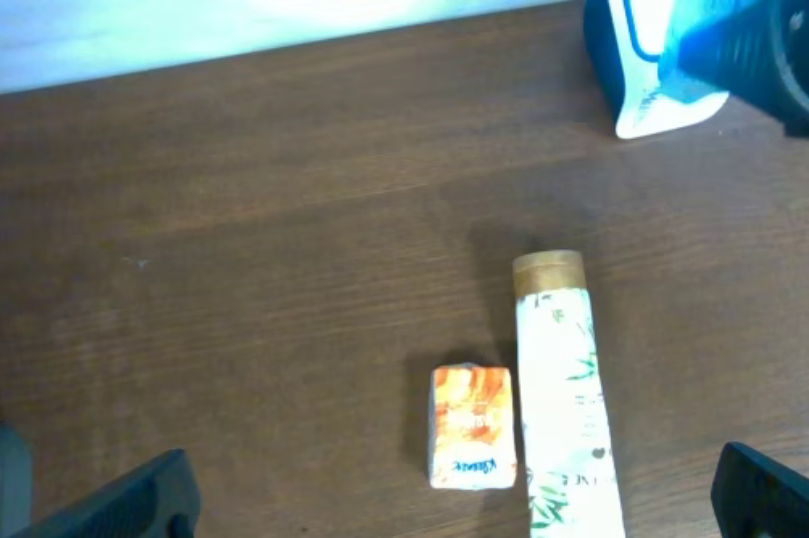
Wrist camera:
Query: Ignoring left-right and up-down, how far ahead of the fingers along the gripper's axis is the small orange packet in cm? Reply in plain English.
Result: The small orange packet lies ahead of the gripper tips, along the gripper axis, by 18.1 centimeters.
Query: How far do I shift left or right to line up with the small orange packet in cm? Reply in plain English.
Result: The lateral move that lines the hand up with the small orange packet is 1.0 centimeters right.
